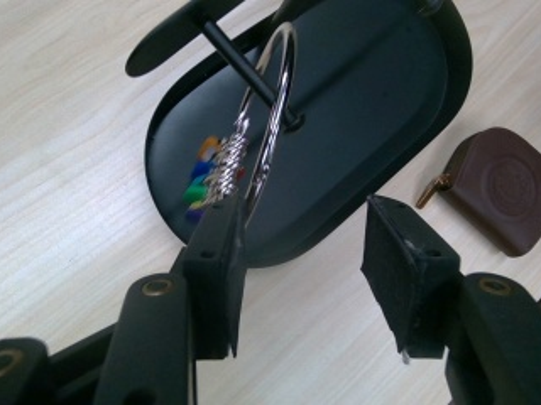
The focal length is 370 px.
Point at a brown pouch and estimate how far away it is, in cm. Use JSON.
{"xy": [497, 181], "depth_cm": 31.6}
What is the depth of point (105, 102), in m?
0.262
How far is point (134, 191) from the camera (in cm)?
26.5
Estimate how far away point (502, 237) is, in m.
0.322
